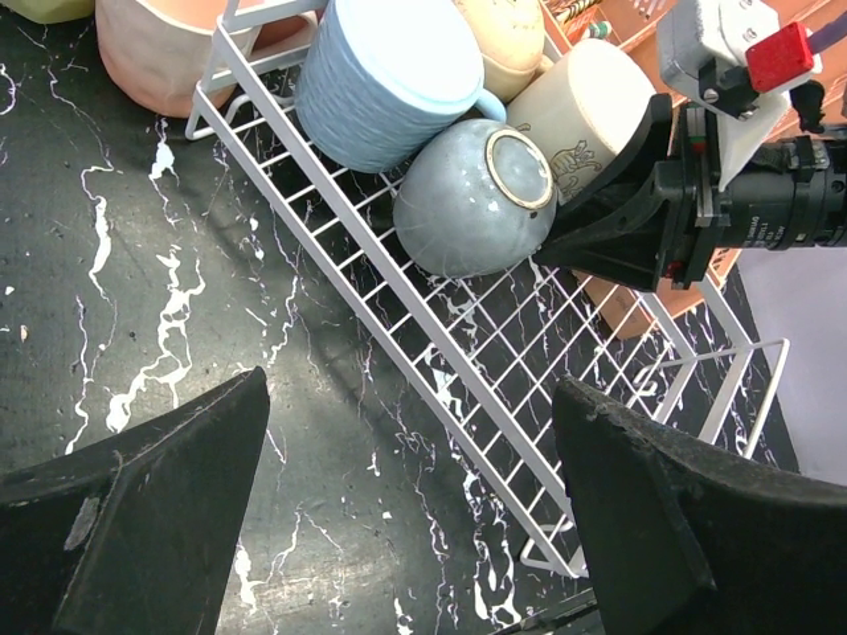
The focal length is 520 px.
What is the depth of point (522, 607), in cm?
38.5
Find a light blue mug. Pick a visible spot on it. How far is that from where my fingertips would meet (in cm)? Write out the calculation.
Where the fingertips would meet: pixel (407, 387), depth: about 14.9 cm
Light blue mug: pixel (392, 72), depth: about 27.9 cm
Forward = object depth - fingertip depth = 27.9 - 14.9 = 13.0 cm
Right of the fingertips: about -1.0 cm
Down from the fingertips: about -15.4 cm
Distance = sqrt(forward^2 + right^2 + down^2) = sqrt(13.0^2 + (-1.0)^2 + (-15.4)^2) = 20.2 cm
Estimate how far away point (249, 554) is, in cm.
30.0
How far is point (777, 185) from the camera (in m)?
0.26
